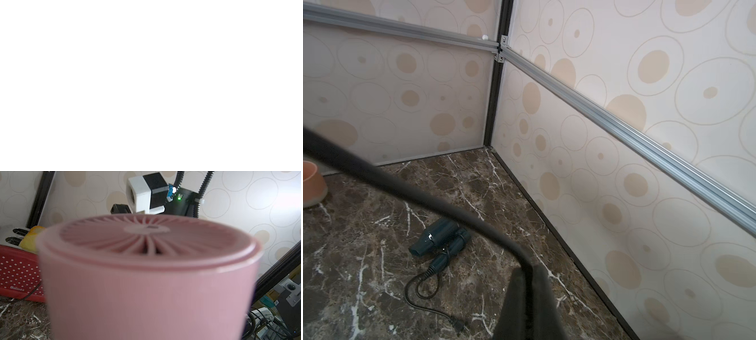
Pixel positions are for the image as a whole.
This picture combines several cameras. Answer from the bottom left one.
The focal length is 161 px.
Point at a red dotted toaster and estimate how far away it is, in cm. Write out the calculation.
Location: (10, 270)
Opposite edges: (6, 296), (9, 225)
Size in the image = sqrt((9 - 6)**2 + (296 - 225)**2) = 71 px
Physical size ~ 24.3 cm
Distance from the camera = focal length * physical size / size in the image = 161 * 24.3 / 71 = 55.1 cm
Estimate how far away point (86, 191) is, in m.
0.717
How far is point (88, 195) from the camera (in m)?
0.722
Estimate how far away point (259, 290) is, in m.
0.685
